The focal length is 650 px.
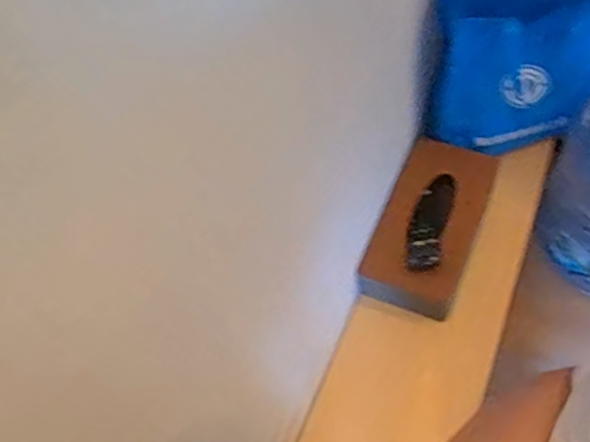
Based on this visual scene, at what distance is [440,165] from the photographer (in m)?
0.917

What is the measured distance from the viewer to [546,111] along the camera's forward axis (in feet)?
2.962

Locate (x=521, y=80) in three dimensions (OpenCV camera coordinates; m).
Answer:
(0.319, -0.198, 0.870)

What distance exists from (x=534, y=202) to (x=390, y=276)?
0.259m

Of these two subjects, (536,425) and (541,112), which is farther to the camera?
(541,112)

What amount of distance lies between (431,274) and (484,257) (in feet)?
0.364

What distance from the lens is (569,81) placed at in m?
0.873

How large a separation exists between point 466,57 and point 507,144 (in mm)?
166

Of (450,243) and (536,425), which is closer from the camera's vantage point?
(536,425)

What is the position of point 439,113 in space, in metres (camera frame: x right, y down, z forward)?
(0.211, -0.155, 0.914)

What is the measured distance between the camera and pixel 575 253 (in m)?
1.023

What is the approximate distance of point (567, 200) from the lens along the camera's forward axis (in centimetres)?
92.5

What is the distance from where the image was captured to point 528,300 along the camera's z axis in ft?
3.460

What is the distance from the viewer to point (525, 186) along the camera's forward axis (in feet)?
3.057

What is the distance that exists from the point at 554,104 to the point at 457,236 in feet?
0.787

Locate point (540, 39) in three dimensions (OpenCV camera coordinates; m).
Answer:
(0.337, -0.248, 0.838)

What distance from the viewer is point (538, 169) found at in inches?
37.05

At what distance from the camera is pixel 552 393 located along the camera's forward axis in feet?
1.329

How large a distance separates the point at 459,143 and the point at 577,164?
0.575 ft

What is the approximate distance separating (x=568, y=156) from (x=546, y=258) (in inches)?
9.49
